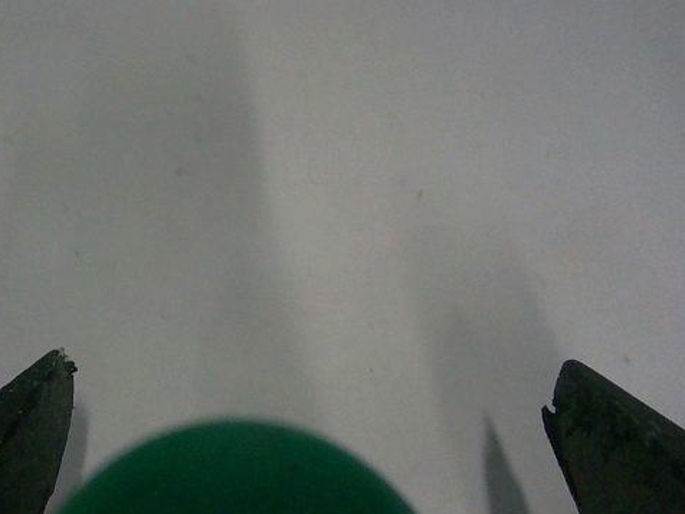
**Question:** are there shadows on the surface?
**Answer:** Yes

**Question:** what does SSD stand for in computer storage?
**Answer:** Solid-state drive

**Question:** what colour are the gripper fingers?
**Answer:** Dark, nearly black

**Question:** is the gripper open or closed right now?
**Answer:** Open

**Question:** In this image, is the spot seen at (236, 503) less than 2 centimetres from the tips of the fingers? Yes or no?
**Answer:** no

